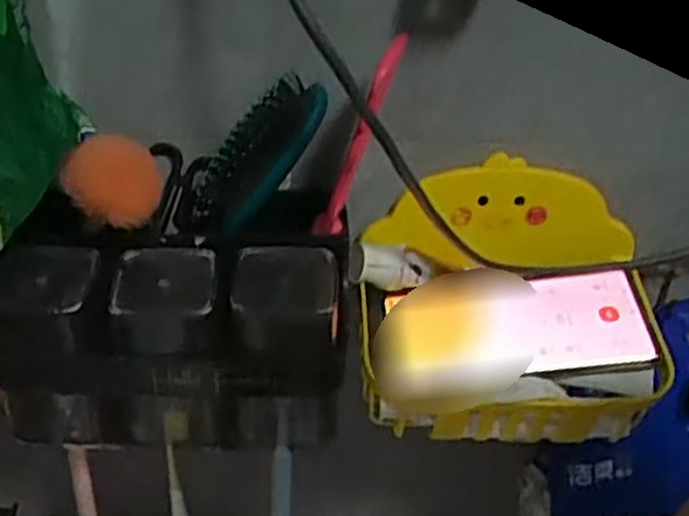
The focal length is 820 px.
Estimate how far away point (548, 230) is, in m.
0.487
